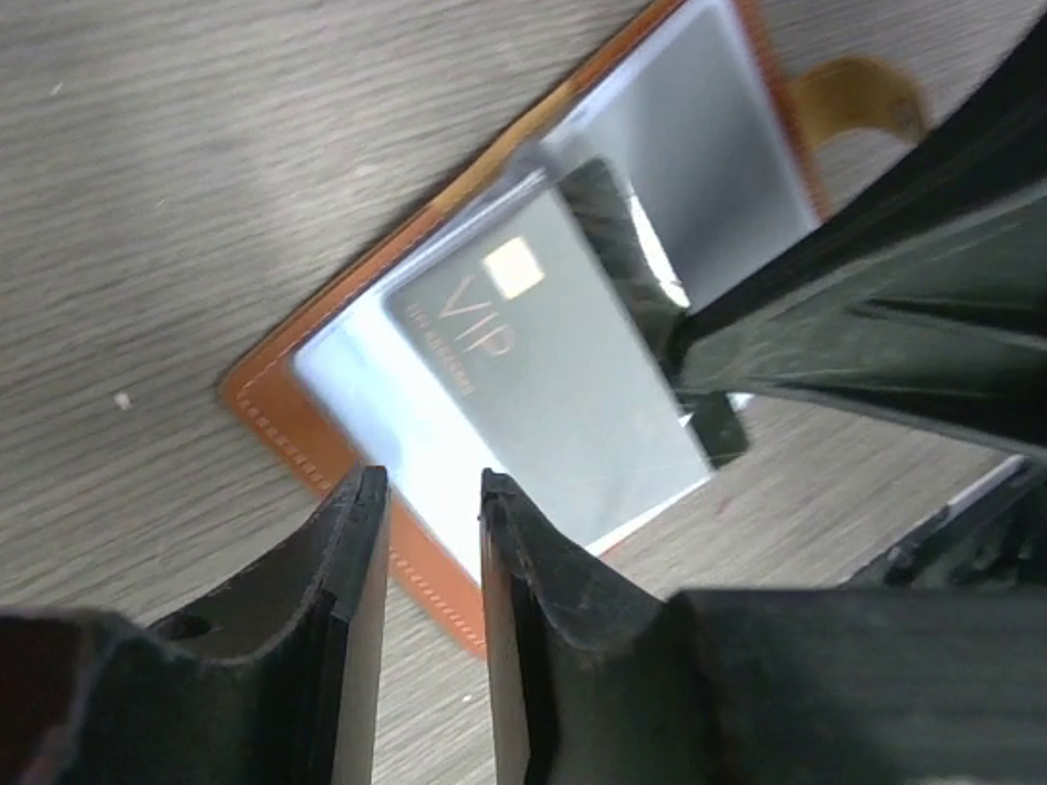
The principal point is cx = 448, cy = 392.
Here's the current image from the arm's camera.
xyz of the grey credit card relative to the camera, in mm, axes x right, y down, z forward.

(14, -15, 161)

